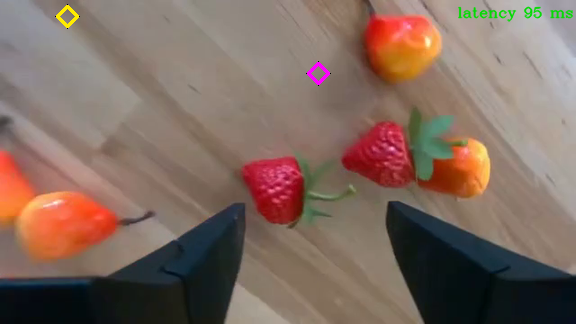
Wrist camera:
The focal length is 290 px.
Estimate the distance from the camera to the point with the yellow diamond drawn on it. It's about 13.2 centimeters away.
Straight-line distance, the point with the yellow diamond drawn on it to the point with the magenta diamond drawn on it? Around 11.9 centimeters.
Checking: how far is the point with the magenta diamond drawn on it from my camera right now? It's about 14.8 centimeters away.
